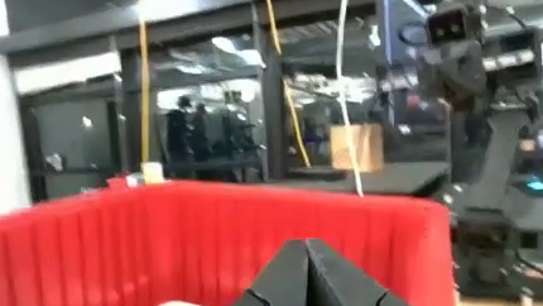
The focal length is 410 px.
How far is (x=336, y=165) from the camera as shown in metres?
1.396

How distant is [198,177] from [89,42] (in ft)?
5.941

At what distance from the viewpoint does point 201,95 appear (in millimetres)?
4264

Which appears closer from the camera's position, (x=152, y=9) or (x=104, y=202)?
(x=104, y=202)

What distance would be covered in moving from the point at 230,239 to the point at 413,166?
1046 mm

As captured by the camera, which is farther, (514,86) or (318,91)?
(318,91)

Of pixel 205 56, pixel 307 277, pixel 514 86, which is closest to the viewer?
pixel 307 277

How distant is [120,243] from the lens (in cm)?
56.8

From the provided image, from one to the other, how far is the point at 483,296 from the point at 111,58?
14.470ft

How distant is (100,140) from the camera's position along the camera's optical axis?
460.8cm

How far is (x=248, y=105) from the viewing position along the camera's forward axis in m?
4.087

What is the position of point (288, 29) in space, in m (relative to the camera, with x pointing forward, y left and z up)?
(3.603, -0.144, 1.046)

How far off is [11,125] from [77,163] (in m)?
0.843

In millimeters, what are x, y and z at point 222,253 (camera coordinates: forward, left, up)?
(616, 75, -154)

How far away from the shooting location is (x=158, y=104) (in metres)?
4.435

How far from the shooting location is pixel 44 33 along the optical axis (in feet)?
14.202

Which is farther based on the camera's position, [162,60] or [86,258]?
[162,60]

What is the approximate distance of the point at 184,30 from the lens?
3.843 metres

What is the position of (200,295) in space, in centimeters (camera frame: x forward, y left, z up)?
(63.5, 11.4, -22.7)

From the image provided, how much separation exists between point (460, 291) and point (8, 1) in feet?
17.488

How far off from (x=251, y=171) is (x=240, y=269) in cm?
346.3

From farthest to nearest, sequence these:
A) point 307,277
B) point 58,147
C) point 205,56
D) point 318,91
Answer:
point 58,147, point 205,56, point 318,91, point 307,277

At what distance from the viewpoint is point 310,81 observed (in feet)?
11.685
